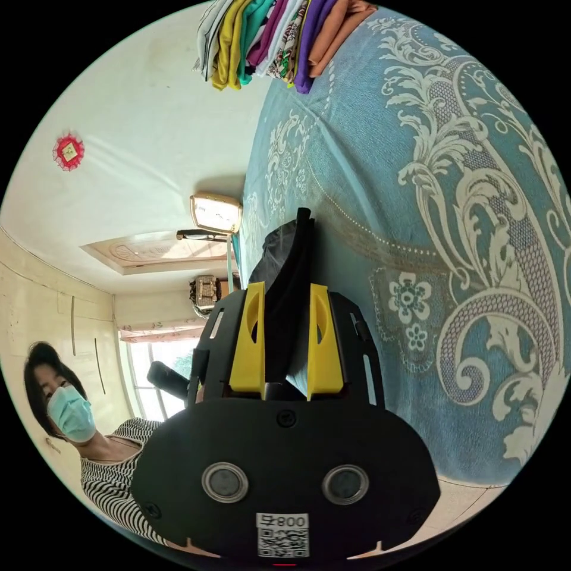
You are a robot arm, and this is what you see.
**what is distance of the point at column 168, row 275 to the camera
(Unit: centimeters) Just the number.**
264.5

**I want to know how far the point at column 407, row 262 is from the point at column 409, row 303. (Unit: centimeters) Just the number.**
3.8

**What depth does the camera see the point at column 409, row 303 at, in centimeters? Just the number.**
12.8

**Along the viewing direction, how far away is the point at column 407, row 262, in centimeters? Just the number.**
12.9

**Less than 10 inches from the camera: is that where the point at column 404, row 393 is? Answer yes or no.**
yes

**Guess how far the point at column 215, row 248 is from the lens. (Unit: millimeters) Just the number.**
2328

